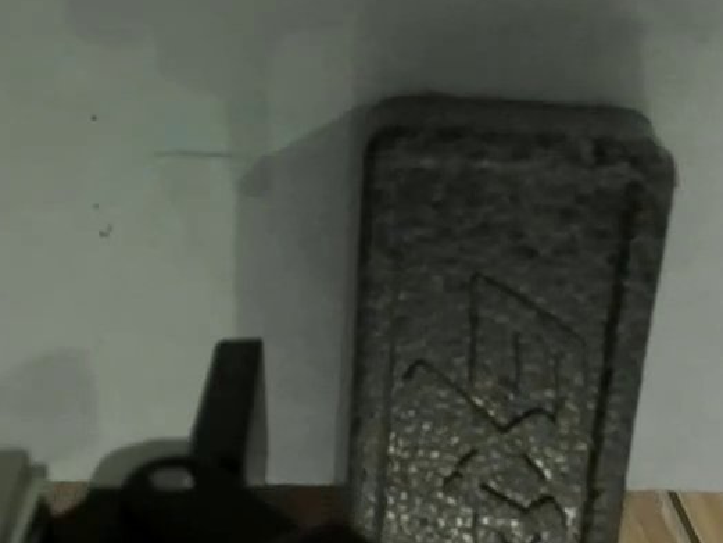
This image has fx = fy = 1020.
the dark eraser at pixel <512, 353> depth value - 7 in
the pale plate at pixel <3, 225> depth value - 8 in
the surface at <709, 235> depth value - 8 in
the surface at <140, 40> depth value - 7 in
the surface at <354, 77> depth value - 7 in
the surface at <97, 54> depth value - 8 in
